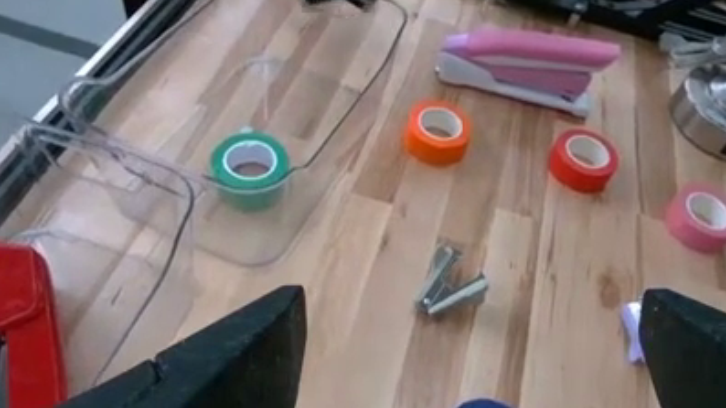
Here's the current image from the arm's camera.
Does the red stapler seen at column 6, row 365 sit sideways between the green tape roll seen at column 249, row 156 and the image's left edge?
Yes.
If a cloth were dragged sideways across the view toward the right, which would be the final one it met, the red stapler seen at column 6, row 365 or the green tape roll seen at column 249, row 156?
The green tape roll.
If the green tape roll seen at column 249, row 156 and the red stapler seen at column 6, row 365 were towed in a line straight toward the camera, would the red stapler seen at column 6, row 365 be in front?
Yes.
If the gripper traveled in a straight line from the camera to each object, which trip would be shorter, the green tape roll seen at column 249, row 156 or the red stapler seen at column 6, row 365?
The red stapler.
